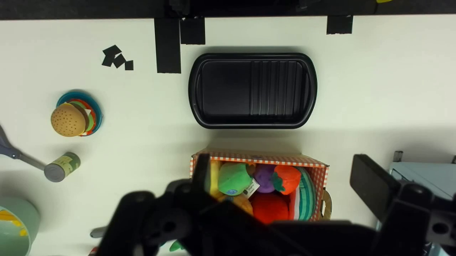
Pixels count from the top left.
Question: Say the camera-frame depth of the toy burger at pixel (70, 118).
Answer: 0.51 meters.

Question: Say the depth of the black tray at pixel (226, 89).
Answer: 0.54 meters.

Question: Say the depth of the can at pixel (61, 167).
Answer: 0.55 meters.

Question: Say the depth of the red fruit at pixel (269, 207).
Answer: 0.52 meters.

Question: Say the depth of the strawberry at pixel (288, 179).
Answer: 0.47 meters.

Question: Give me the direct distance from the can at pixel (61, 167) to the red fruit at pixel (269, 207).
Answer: 0.44 meters.

